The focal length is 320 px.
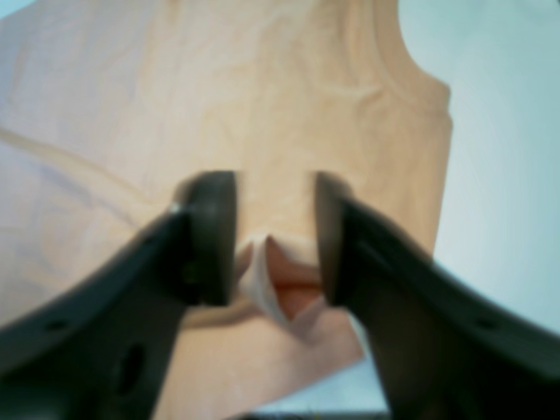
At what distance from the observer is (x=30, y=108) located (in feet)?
1.199

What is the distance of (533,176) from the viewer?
7.91 inches

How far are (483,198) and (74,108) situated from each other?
0.392 metres

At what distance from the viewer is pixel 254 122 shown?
268 millimetres

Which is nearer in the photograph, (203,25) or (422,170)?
(422,170)

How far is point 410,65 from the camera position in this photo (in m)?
0.242

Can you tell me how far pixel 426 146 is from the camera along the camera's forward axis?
223 mm

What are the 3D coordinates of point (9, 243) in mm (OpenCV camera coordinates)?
(-272, 34, 314)

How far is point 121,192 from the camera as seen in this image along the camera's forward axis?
0.957ft

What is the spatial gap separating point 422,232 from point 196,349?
6.93 inches

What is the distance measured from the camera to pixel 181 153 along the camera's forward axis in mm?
283

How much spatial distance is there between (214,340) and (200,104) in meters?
0.202

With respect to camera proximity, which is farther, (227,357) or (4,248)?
(4,248)

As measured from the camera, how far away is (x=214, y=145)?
0.900 feet

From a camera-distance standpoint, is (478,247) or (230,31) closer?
(478,247)

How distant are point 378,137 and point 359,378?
16.1cm

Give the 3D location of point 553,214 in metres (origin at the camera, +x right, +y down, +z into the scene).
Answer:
(0.162, 0.003, 0.191)

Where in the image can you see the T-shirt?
(272, 284)
